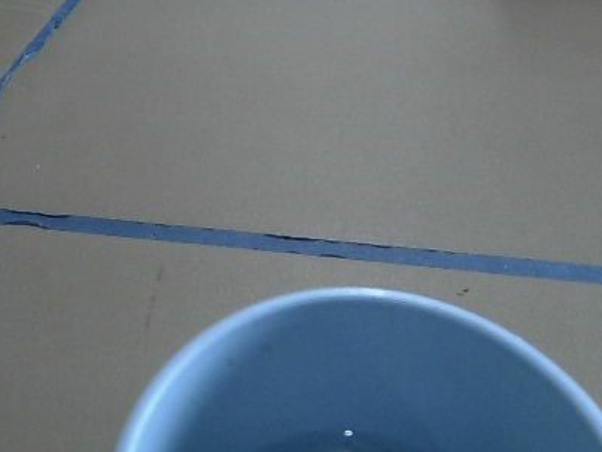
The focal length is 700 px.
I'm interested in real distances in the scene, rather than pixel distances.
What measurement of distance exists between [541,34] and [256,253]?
0.884 ft

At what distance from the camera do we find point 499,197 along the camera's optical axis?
0.328 m

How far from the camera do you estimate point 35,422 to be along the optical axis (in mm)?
227

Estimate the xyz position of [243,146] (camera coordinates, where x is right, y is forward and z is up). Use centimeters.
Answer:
(-2.8, 35.0, 3.9)

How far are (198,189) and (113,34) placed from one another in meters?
0.166

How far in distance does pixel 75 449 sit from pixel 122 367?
0.034 meters

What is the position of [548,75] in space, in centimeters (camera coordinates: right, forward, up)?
(14.1, 41.5, 8.6)

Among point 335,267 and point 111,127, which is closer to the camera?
point 335,267

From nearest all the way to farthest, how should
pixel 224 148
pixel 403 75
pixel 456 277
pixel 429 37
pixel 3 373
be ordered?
1. pixel 3 373
2. pixel 456 277
3. pixel 224 148
4. pixel 403 75
5. pixel 429 37

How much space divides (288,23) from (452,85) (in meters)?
0.118

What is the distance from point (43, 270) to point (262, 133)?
13.3cm

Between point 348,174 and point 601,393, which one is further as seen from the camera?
point 348,174

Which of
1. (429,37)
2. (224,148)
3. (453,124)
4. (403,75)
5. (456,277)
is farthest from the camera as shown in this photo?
(429,37)

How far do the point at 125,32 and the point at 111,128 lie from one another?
106 mm

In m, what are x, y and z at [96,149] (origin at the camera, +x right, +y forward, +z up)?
(-0.101, 0.342, 0.037)

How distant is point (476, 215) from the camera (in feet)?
1.041

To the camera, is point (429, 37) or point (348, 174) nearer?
point (348, 174)

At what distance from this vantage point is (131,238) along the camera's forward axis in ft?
0.971

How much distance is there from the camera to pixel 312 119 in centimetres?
37.1

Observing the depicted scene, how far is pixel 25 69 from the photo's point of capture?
0.398 metres

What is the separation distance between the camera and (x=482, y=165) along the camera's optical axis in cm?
34.7

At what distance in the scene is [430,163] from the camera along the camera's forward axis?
34.6 cm

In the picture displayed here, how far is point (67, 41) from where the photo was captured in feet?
1.394
